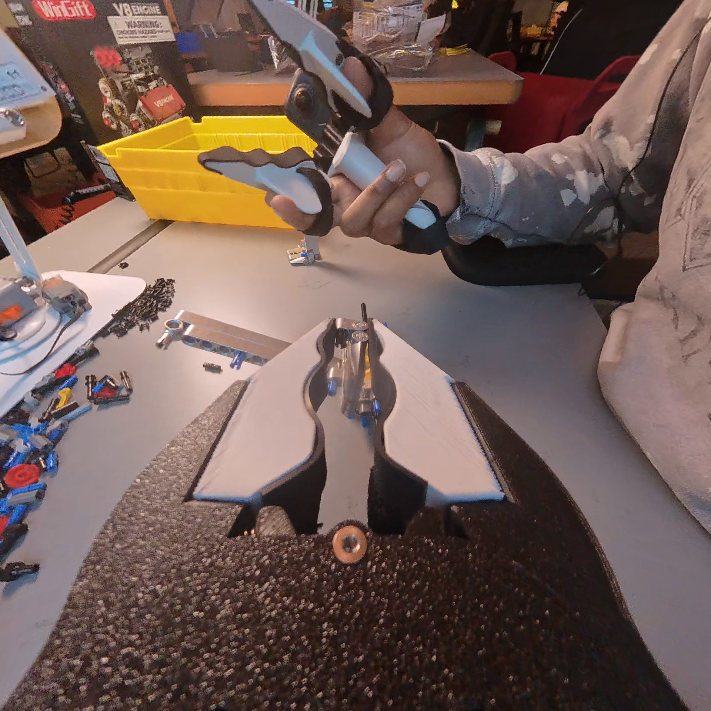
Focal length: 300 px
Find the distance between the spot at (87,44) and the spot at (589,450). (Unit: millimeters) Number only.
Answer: 781
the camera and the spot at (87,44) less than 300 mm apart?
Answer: Nope.
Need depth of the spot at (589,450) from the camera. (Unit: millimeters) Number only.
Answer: 208
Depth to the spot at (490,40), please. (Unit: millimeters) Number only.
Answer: 2584
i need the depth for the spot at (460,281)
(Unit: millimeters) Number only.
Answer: 350
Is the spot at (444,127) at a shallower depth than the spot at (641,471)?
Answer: Nope.
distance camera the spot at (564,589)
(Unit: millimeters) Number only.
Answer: 50
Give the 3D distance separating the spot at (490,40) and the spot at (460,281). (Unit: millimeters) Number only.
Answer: 3617
